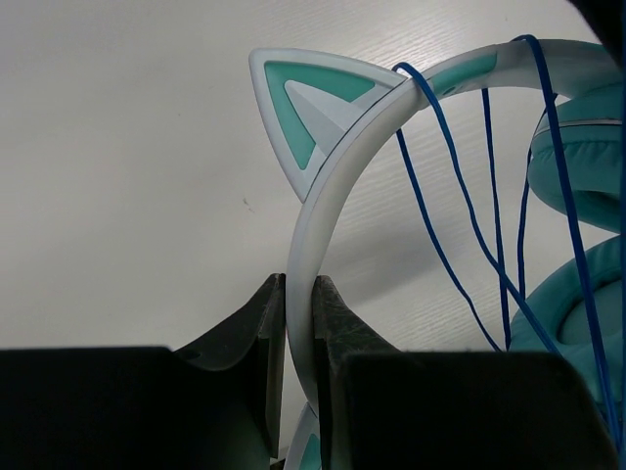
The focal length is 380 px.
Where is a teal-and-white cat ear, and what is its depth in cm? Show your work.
Location: (311, 93)
Edge pixels: (250, 54), (344, 132)
Apparent span = sqrt((344 - 250)^2 + (132 - 54)^2) = 122 px
True span: about 4.3 cm
Depth = focal length * true span / apparent span = 380 * 4.3 / 122 = 13.4 cm
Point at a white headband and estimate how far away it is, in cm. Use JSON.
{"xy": [331, 108], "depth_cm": 12.6}
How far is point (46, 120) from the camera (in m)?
0.297
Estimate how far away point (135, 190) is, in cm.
29.7
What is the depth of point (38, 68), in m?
0.296
